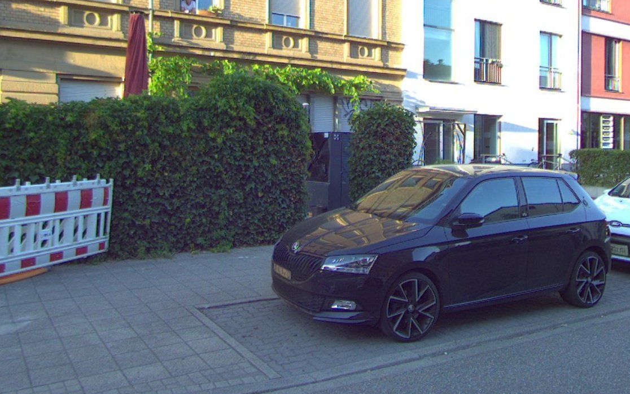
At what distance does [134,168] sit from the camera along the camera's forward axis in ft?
25.8

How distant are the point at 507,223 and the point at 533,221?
34 centimetres

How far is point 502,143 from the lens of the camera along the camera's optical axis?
22.4 meters

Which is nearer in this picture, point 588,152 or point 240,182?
point 240,182

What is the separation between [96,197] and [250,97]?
2748 millimetres

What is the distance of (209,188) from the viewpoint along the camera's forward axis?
28.0ft

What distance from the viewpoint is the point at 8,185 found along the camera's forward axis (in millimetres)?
6261

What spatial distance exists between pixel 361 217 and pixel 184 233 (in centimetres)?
391

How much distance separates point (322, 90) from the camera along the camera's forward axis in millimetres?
17872

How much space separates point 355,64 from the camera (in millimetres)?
18158

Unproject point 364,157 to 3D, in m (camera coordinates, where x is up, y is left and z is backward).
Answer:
(0.71, -0.92, -10.27)

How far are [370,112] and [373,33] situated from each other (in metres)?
9.49

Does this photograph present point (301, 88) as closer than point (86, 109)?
No

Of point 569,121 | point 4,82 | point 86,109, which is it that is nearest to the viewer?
point 86,109

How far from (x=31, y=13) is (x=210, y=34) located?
15.3ft

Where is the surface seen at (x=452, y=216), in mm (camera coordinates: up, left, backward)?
(-169, -1285, -5277)

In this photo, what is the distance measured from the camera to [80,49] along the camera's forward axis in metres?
13.8

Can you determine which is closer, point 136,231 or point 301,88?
point 136,231

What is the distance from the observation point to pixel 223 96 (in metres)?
8.43

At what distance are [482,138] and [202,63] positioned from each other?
14.4 meters

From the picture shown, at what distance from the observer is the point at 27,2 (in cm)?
1307

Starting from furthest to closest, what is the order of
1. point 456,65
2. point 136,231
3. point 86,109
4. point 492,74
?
point 492,74, point 456,65, point 136,231, point 86,109

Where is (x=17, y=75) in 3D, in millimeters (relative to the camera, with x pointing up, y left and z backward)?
(2819, 7202, -13074)
